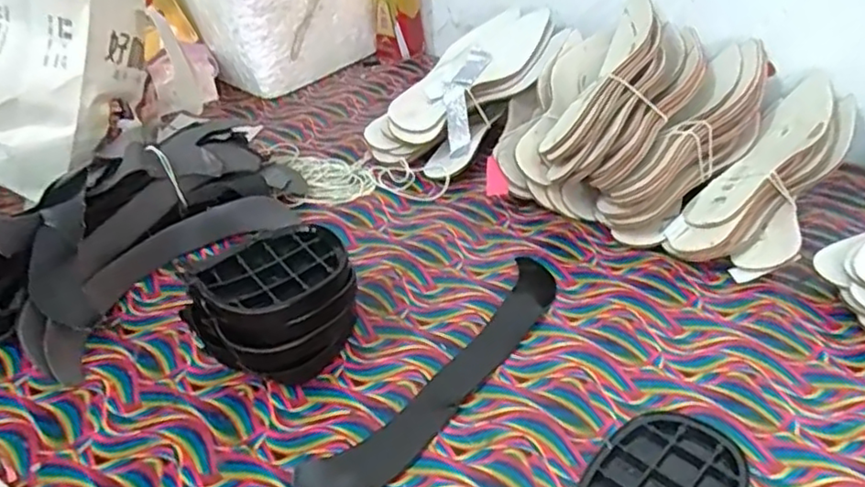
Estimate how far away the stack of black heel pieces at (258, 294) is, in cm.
49.0
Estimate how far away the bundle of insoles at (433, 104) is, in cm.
77.2
